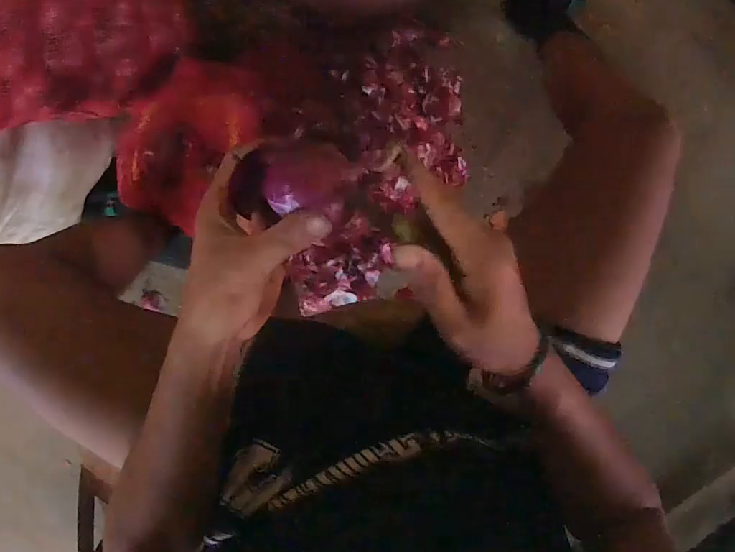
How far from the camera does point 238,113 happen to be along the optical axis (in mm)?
489

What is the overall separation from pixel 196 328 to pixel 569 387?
27.4 cm

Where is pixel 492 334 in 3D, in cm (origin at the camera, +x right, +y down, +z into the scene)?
(7.7, 3.6, 26.3)

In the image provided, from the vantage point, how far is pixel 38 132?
49.7cm

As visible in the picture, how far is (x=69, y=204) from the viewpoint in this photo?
0.64 metres

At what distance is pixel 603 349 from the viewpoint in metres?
0.39

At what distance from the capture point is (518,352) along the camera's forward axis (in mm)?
270

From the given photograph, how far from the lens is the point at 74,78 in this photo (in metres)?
0.39

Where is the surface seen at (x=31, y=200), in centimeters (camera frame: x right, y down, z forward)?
(-52.7, -11.8, 54.5)

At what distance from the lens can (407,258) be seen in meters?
0.25

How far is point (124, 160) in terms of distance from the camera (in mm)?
558

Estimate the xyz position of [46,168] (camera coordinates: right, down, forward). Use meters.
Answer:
(-0.496, -0.169, 0.544)

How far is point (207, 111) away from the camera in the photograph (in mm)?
456

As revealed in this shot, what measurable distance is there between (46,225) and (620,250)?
0.86 m
